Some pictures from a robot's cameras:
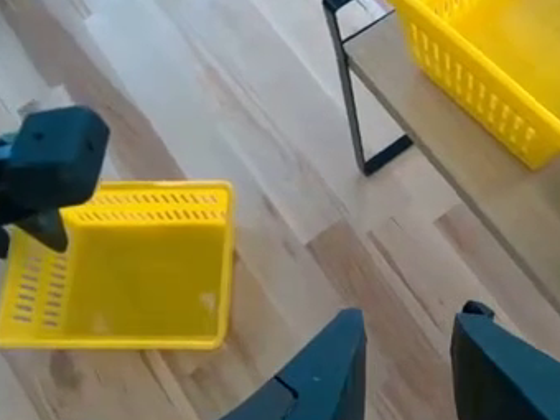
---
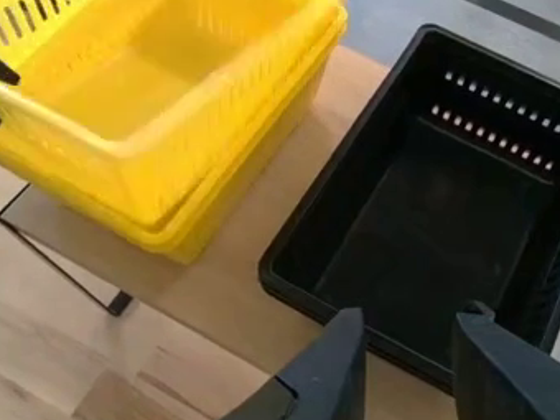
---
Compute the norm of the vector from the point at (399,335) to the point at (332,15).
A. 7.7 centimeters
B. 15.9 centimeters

B

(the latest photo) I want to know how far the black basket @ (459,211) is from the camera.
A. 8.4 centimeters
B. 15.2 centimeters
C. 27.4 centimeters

C

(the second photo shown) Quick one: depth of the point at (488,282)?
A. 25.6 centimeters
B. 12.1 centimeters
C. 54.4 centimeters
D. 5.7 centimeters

A

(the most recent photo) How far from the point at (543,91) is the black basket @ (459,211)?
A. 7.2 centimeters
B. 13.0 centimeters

A

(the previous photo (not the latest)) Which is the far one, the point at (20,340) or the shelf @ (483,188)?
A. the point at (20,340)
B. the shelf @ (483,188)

A

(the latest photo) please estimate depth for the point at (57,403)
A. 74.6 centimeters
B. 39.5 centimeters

B

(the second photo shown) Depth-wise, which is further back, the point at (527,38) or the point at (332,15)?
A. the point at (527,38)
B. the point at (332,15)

A

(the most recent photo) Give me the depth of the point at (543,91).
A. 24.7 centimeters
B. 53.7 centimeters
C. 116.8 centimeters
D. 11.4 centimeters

A

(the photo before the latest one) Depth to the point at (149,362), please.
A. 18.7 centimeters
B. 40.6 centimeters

B

